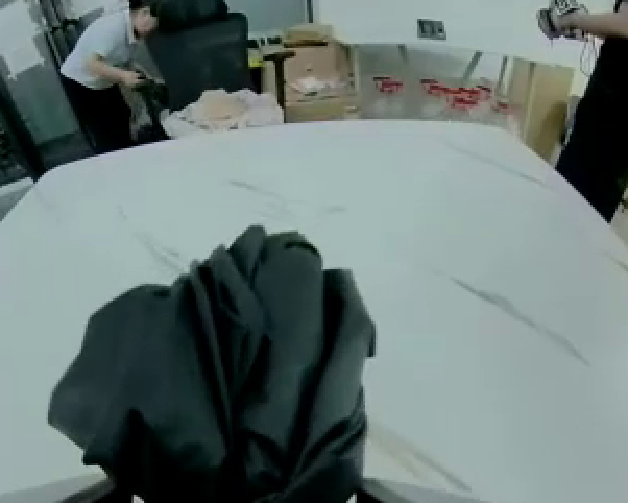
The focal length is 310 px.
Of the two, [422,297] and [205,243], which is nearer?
[422,297]

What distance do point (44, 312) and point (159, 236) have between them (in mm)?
117

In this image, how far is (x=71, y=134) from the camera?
2183mm

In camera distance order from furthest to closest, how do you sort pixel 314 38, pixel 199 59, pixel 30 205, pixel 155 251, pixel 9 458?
1. pixel 314 38
2. pixel 199 59
3. pixel 30 205
4. pixel 155 251
5. pixel 9 458

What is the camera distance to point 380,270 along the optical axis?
0.741ft

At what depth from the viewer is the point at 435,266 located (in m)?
0.230

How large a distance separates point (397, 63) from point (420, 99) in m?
0.237

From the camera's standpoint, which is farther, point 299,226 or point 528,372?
point 299,226

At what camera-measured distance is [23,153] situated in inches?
81.54

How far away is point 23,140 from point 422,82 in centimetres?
305.2

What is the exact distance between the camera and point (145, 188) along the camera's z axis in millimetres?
324

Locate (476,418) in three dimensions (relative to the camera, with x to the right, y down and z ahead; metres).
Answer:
(0.087, 0.080, 0.143)

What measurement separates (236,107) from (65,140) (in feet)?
6.362

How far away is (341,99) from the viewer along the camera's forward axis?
5.152 ft

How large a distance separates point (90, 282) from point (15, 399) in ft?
0.359

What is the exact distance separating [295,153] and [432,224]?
177 millimetres

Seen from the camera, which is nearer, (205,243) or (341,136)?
(205,243)

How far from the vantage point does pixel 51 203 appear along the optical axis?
32.2cm

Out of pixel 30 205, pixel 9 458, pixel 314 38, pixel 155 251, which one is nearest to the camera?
pixel 9 458

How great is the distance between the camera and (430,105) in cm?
173.3

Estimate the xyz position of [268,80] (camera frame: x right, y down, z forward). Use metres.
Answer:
(-0.214, -0.929, 1.665)

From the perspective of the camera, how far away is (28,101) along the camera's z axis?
75.08 inches

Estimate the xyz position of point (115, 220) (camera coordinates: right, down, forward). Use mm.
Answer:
(-195, -40, 281)
